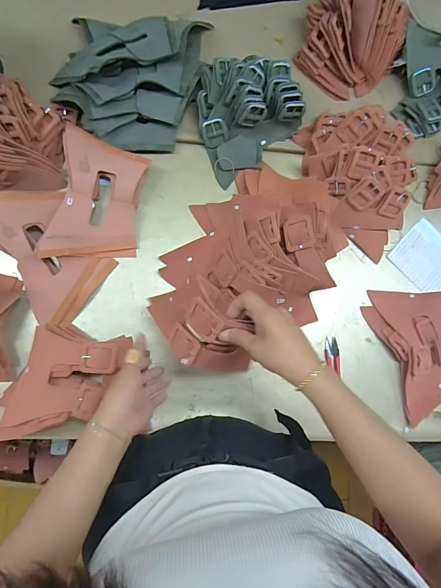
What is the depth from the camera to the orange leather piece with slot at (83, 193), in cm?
59.0
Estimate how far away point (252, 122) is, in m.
0.578
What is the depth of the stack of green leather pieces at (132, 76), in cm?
61.8
